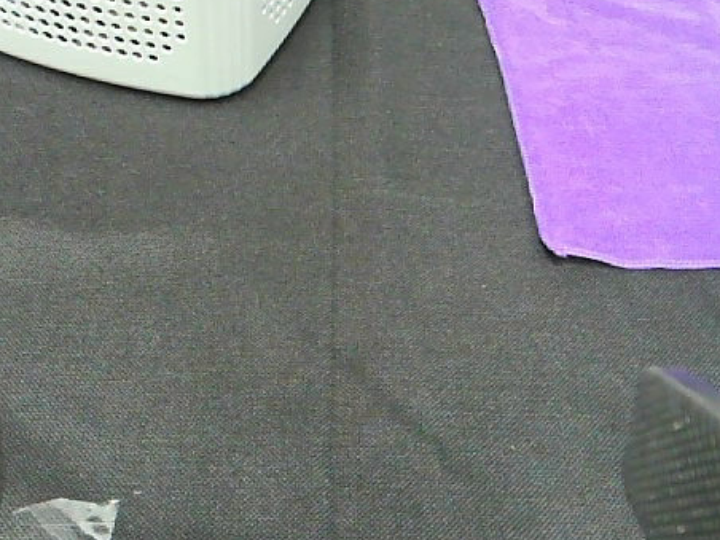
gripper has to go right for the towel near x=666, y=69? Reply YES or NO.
YES
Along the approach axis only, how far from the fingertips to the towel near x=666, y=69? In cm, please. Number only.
38.9
